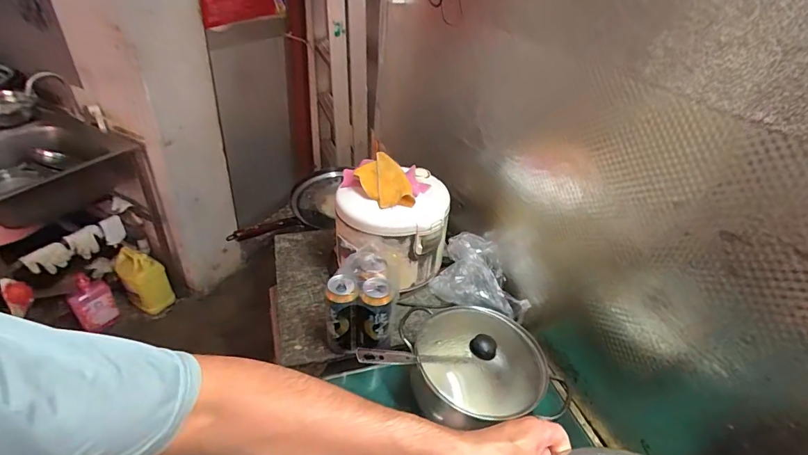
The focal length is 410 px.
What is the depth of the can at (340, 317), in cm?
81.5
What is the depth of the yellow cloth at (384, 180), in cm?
90.0
